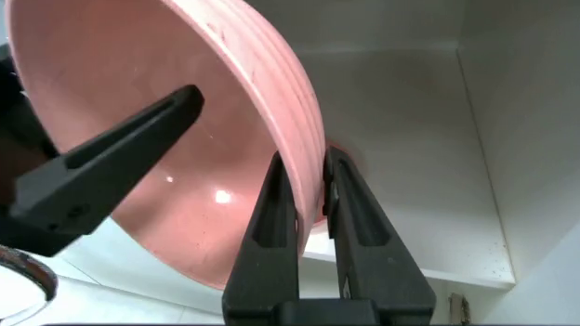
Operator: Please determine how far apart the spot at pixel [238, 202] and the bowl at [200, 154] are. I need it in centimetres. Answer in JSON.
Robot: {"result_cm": 3.5}
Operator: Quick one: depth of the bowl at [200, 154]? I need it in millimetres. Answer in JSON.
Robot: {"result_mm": 175}
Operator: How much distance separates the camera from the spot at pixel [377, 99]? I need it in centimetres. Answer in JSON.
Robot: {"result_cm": 50.1}
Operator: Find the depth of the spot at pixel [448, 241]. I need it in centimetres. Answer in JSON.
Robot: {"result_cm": 32.9}
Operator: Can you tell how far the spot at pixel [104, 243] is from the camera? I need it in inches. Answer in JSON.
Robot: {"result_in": 17.7}
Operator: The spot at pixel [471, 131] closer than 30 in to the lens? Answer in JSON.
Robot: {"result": true}
